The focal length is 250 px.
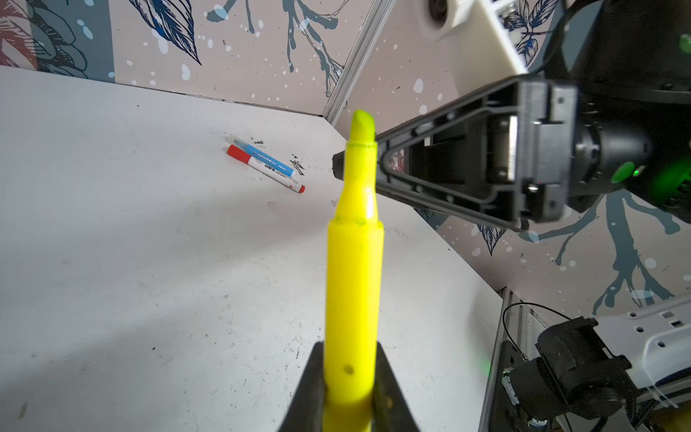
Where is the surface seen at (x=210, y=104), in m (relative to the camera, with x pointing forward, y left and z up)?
(0.513, 0.283, 0.219)

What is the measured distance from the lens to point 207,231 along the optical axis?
31.0 cm

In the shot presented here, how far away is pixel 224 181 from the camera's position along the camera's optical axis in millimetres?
383

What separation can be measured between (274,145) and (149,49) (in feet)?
0.861

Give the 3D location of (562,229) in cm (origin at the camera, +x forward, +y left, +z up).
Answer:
(54.9, -48.2, -2.8)

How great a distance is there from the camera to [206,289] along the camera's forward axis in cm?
26.3

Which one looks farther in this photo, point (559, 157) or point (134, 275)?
point (134, 275)

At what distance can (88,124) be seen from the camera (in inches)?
12.76

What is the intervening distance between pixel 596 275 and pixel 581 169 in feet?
1.858

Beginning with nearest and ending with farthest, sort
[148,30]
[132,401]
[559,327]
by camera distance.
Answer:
[132,401], [559,327], [148,30]

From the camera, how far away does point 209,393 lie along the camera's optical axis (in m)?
0.209

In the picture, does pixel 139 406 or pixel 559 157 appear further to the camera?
pixel 139 406

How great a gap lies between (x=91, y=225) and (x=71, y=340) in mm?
110

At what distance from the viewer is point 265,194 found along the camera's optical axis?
41.1cm

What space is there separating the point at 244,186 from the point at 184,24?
326mm

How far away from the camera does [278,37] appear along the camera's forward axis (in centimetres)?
58.7

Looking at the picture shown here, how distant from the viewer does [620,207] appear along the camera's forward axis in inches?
19.14

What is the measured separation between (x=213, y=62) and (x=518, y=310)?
866mm

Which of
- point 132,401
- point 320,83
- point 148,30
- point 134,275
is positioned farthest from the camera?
point 320,83

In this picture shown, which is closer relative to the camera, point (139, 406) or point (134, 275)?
point (139, 406)

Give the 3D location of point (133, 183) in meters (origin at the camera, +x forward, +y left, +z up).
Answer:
(0.301, 0.259, 0.038)

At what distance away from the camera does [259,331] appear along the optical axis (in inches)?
10.34

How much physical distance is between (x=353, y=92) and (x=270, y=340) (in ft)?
2.454
